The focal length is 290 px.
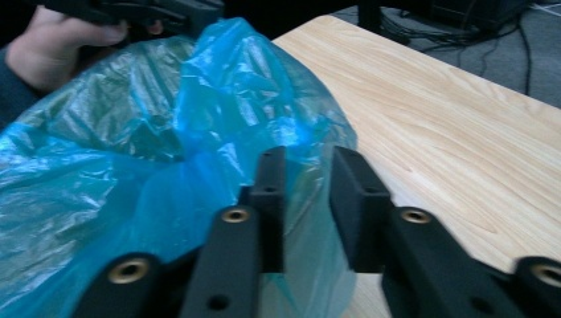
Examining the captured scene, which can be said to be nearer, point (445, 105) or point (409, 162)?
point (409, 162)

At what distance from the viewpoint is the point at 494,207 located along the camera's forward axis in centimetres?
28.5

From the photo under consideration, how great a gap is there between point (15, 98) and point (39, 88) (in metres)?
0.021

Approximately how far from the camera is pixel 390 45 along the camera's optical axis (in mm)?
500

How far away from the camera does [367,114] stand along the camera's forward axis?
0.406 metres

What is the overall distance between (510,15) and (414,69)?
53.09 inches

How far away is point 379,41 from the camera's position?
0.516m

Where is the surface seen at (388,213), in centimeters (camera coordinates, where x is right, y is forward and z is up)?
(2.8, 7.4, -1.4)

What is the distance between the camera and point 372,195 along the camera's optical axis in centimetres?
7.4

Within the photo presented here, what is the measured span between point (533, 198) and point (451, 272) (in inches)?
12.50

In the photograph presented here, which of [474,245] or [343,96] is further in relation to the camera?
[343,96]

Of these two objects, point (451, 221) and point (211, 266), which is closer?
point (211, 266)

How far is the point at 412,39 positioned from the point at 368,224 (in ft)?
5.364

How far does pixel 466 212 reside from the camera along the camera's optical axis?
28.8cm

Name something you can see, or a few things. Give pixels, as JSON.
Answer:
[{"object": "bag-covered", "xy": [199, 100]}]

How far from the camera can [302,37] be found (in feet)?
1.929

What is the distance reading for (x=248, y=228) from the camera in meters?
0.065

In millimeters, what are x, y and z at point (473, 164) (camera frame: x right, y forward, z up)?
(216, 319, -7)
